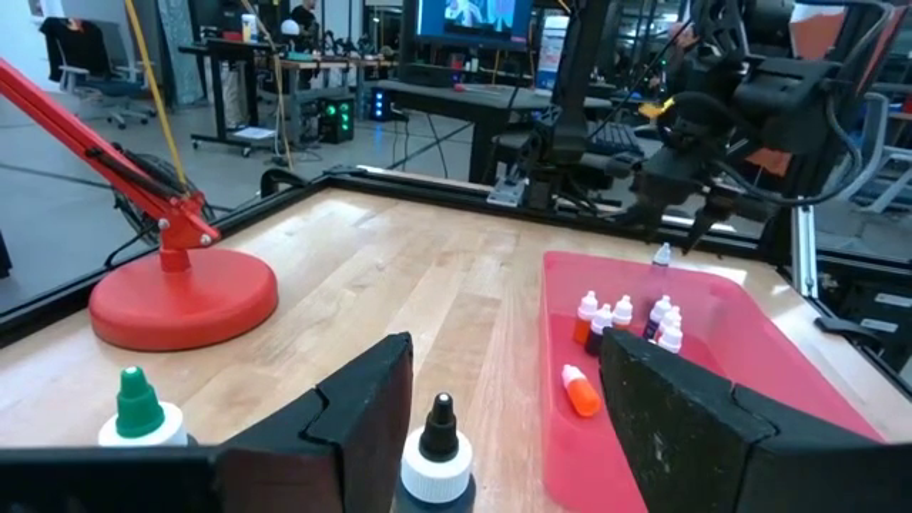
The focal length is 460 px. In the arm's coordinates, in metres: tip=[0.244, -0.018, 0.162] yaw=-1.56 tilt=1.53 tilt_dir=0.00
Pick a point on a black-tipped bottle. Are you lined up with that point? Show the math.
Black-tipped bottle: at (435, 489)
Going straight down, the gripper lands: below the picture
Error right in the picture ≈ -0.007 m
Error up in the picture ≈ 0.035 m
Picture right, in the arm's axes = (cos(yaw), sin(yaw)) = (cos(-1.56), sin(-1.56)) = (0.011, -1.000)
Picture up, in the arm's axes = (-sin(yaw), cos(yaw)) = (1.000, 0.011)
Move = error right * picture right + error up * picture up = -0.007 * (0.011, -1.000) + 0.035 * (1.000, 0.011) = (0.035, 0.007) m
Goal = tip + move = (0.244, -0.018) + (0.035, 0.007) = (0.279, -0.011) m
Length of the move = sqrt(0.035^2 + 0.007^2) = 0.036 m
Lined up (within 0.02 m)? 0.036 >= 0.02, so no
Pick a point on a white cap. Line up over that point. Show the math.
White cap: at (587, 308)
Going straight down, the gripper lands: below the picture
Error right in the picture ≈ 0.130 m
Error up in the picture ≈ 0.292 m
Picture right, in the arm's axes = (cos(yaw), sin(yaw)) = (cos(-1.56), sin(-1.56)) = (0.011, -1.000)
Picture up, in the arm's axes = (-sin(yaw), cos(yaw)) = (1.000, 0.011)
Move = error right * picture right + error up * picture up = 0.130 * (0.011, -1.000) + 0.292 * (1.000, 0.011) = (0.293, -0.127) m
Goal = tip + move = (0.244, -0.018) + (0.293, -0.127) = (0.537, -0.145) m
Length of the move = sqrt(0.293^2 + (-0.127)^2) = 0.319 m
Lined up to begin with (within 0.02 m)? 0.319 >= 0.02, so no
